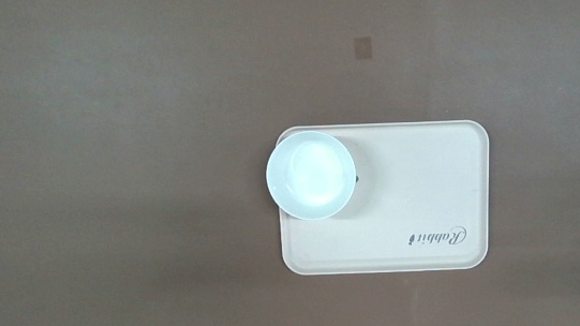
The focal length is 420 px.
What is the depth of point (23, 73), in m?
0.585
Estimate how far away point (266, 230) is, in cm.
61.9
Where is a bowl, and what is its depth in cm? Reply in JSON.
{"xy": [311, 166], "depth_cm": 58.5}
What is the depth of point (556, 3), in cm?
57.2
